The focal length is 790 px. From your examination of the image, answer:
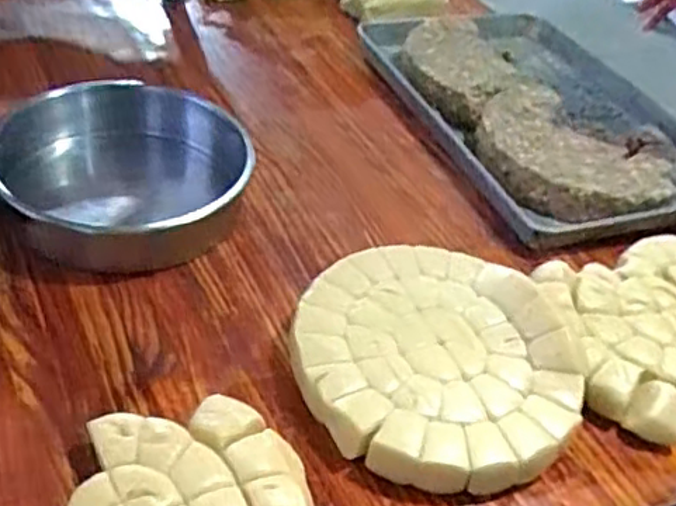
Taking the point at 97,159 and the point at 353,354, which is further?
the point at 97,159

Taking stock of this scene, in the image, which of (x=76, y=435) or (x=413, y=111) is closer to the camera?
(x=76, y=435)

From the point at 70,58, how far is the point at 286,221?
54.6 centimetres

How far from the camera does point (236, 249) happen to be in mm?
984

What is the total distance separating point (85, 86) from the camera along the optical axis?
1.069m

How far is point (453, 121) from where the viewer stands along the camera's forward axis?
130.7 cm

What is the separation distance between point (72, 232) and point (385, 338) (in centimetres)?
39.1

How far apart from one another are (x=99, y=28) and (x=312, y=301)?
916mm

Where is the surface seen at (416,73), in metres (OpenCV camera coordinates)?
(0.125, -0.288, 1.314)

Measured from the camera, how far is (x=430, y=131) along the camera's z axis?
1189 millimetres

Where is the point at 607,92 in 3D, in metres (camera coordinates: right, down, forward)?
(0.463, -0.275, 1.418)

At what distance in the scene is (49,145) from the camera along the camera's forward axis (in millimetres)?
1083

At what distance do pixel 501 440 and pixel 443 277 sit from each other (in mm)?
231

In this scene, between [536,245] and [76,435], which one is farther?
[536,245]

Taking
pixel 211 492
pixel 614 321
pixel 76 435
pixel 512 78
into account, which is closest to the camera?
pixel 211 492

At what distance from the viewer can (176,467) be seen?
0.701 m

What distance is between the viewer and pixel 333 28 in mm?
1623

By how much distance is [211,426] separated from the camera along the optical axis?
750mm

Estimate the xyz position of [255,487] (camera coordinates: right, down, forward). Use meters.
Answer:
(-0.075, 0.210, 0.694)

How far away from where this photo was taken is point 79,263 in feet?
3.175

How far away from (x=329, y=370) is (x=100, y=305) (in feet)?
0.918

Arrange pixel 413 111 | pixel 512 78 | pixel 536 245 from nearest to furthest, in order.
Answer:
pixel 536 245 → pixel 413 111 → pixel 512 78

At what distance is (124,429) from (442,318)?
365mm
